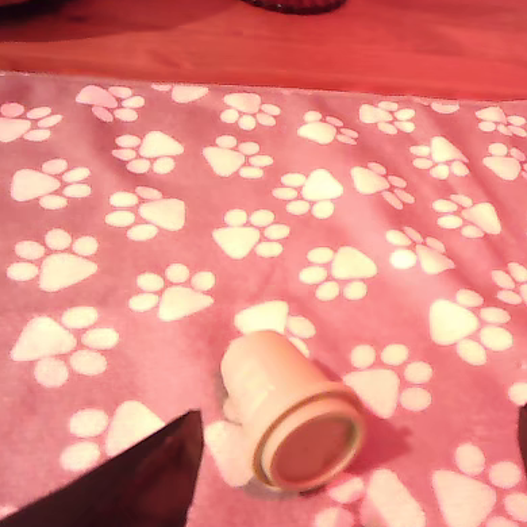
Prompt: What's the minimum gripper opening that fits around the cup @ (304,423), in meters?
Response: 0.032 m

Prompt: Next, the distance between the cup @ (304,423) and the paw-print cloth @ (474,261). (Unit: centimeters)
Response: 13.0 cm

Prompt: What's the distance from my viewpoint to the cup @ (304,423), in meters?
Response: 0.164 m

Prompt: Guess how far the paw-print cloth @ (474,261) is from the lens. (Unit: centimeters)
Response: 26.4 cm

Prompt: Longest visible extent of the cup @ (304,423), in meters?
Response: 0.050 m

